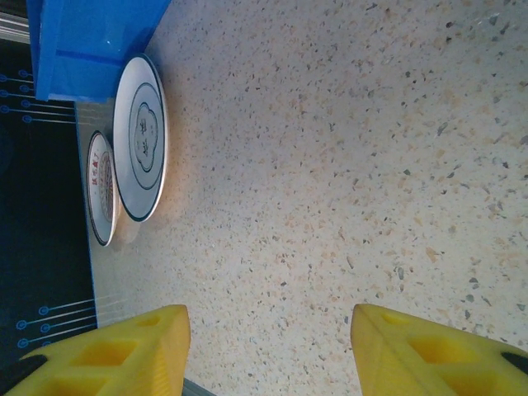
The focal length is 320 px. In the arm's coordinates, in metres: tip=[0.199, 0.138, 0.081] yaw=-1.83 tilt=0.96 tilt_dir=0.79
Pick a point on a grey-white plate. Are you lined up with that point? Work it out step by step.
Grey-white plate: pixel (140, 137)
Spot straight below the gripper: (403, 275)
Offset right in the picture ~ -0.312 m
Offset up in the picture ~ 0.101 m
Picture right, in the arm's axes = (cos(yaw), sin(yaw)) = (cos(-1.83), sin(-1.83)) = (-0.256, -0.967)
Picture up, in the arm's axes = (-sin(yaw), cos(yaw)) = (0.967, -0.256)
Move = offset right * picture right + offset up * picture up = -0.312 * (-0.256, -0.967) + 0.101 * (0.967, -0.256) = (0.178, 0.276) m
Goal = tip + move = (0.199, 0.138) + (0.178, 0.276) = (0.377, 0.414) m
Length of the move = sqrt(0.178**2 + 0.276**2) = 0.328 m
Lined up (within 0.02 m)? 0.328 >= 0.02, so no
